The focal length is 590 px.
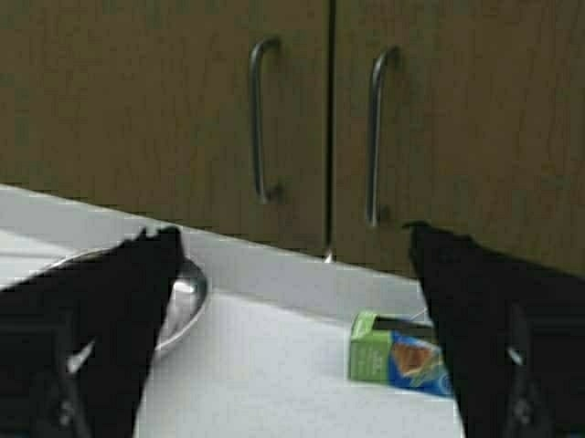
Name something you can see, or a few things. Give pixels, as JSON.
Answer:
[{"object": "handle", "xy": [259, 119]}]

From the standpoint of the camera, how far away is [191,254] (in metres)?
0.782
